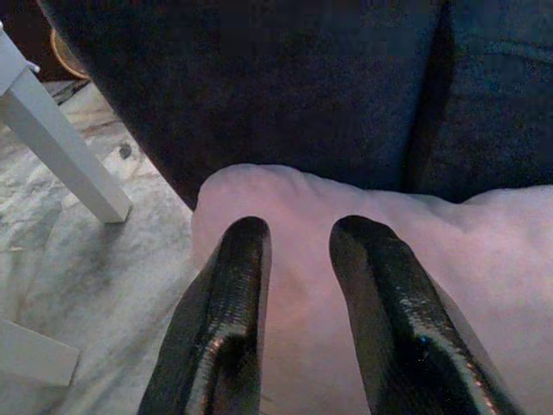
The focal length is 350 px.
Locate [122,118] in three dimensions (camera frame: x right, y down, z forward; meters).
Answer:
(-0.126, -0.070, 0.279)

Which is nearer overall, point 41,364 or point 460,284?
point 460,284

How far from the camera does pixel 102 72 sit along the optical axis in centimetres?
23.5

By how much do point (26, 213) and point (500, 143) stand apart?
890mm

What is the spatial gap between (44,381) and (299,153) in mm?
470

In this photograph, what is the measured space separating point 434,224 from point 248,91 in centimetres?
14.9

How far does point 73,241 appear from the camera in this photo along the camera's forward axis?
70.4cm

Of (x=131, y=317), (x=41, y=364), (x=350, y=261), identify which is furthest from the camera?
(x=131, y=317)

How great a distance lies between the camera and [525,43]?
19.8cm

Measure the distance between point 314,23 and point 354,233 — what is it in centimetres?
14.7

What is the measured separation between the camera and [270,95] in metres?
0.236

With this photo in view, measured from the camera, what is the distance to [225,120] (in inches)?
10.14

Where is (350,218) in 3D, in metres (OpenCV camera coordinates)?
(0.020, 0.003, 0.102)

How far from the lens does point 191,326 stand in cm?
6.0

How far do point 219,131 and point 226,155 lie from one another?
0.086 ft

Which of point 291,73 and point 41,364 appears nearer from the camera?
point 291,73

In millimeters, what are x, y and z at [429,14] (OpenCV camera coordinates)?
(84, -109, 197)

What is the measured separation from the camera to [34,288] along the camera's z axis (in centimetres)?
64.6

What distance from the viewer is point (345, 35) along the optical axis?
7.76 inches

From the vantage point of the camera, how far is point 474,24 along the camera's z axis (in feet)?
0.645

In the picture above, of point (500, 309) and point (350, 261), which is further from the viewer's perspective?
point (500, 309)

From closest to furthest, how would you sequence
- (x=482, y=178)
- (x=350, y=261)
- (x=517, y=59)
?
(x=350, y=261) < (x=517, y=59) < (x=482, y=178)

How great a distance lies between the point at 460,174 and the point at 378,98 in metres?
0.091
